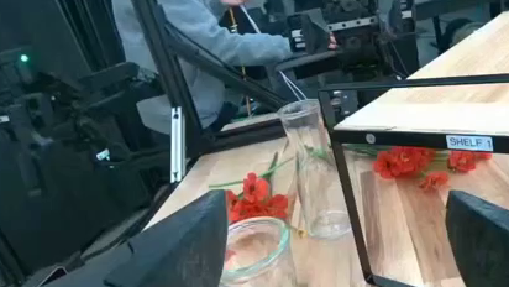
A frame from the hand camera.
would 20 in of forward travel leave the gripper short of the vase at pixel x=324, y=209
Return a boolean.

false

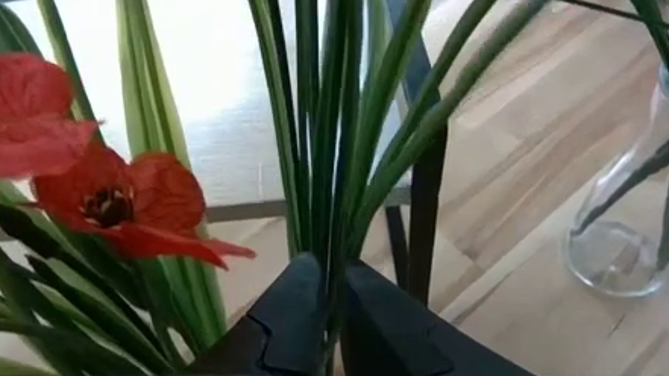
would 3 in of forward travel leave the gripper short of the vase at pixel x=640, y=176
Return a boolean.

true

